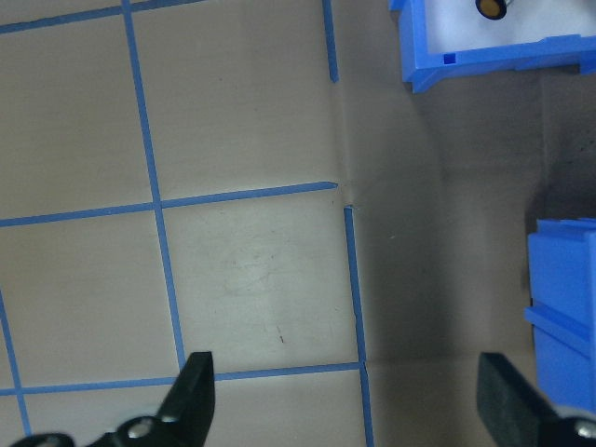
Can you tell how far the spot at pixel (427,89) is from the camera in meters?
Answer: Somewhere near 0.507 metres.
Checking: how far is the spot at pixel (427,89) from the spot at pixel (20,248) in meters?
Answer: Close to 0.560 metres.
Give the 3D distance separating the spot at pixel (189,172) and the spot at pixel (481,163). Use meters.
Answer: The distance is about 0.358 metres.
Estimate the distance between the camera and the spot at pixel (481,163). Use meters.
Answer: Looks like 0.515 metres.
